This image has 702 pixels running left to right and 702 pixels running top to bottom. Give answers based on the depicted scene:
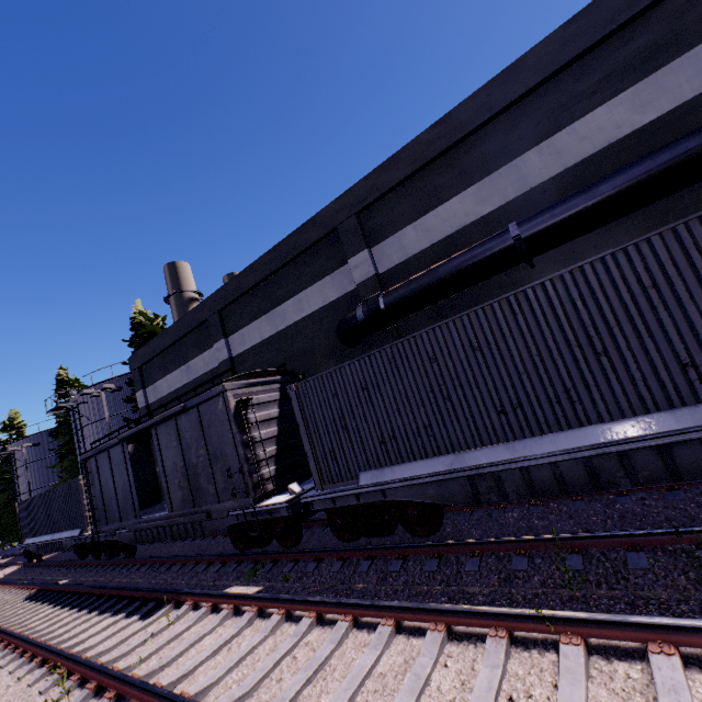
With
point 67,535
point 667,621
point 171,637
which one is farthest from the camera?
point 67,535

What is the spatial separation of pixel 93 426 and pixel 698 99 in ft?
126

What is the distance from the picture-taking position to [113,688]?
17.6 ft

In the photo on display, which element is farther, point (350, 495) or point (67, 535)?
point (67, 535)

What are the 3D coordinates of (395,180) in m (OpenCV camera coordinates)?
(1.52, -5.84, 12.02)

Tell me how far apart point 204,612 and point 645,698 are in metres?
7.34

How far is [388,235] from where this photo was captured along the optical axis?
41.0ft

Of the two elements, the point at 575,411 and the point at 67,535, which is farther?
the point at 67,535

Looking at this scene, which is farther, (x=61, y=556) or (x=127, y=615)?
(x=61, y=556)

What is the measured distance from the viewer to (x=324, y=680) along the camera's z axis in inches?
174

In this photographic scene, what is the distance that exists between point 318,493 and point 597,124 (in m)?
11.6

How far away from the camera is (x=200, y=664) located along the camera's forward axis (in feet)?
18.1

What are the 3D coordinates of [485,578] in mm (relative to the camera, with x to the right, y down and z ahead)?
(2135, 3617, 5578)

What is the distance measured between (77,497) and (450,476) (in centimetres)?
1924

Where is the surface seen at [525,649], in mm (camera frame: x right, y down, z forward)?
(1939, 3313, 3891)

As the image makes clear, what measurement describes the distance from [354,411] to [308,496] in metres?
2.41

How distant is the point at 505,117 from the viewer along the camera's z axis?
1027 centimetres

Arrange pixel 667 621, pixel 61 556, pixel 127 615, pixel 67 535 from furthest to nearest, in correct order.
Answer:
pixel 61 556 → pixel 67 535 → pixel 127 615 → pixel 667 621

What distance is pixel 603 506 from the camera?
653 cm

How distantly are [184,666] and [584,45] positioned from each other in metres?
15.7

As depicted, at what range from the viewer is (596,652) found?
3.57 metres

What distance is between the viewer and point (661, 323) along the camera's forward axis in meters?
4.87

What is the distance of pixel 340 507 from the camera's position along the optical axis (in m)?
8.06
